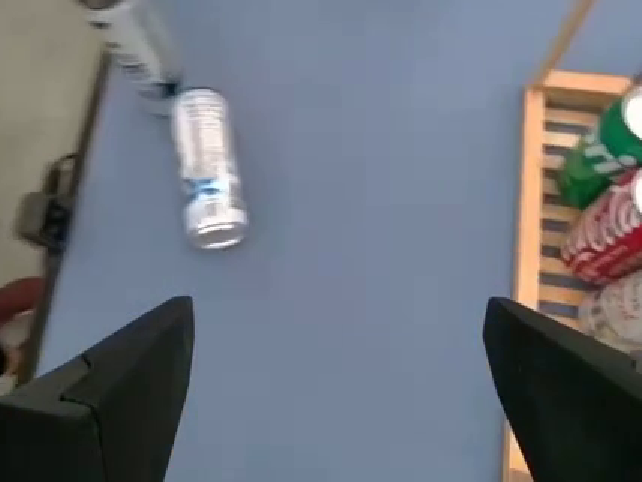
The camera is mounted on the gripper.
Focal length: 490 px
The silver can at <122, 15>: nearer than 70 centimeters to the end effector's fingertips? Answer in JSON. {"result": true}
